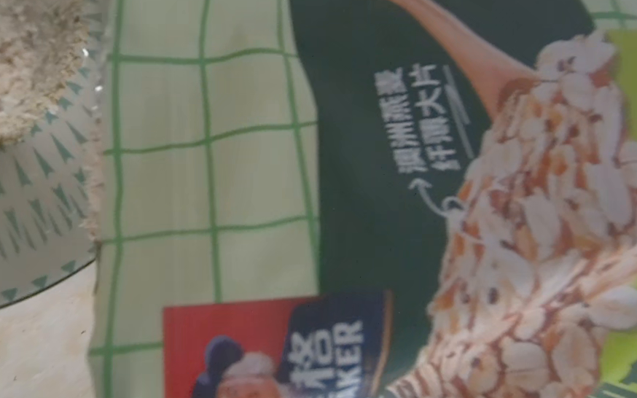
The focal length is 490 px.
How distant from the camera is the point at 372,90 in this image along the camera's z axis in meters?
0.11

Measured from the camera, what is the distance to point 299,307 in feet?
0.32

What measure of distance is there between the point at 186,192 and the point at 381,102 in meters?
0.05

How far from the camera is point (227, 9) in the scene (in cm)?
10.5

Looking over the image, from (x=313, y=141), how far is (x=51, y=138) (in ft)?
0.36

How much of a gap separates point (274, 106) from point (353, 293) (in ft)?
0.13

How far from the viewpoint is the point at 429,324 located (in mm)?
107

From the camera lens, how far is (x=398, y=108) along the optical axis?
0.11 m

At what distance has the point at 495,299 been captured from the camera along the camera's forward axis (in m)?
0.11

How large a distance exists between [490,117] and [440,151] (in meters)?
0.01

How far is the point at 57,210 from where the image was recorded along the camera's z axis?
0.531 feet

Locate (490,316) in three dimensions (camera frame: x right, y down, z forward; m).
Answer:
(0.034, 0.022, 0.112)

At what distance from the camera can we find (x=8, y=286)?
0.14m

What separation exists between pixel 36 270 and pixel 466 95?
0.14m

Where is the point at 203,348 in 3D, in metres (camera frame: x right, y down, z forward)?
(-0.021, 0.026, 0.089)

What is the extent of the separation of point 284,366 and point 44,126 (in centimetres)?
12.4

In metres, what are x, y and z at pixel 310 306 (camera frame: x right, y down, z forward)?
(-0.002, 0.019, 0.098)

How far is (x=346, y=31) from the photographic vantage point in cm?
11.5
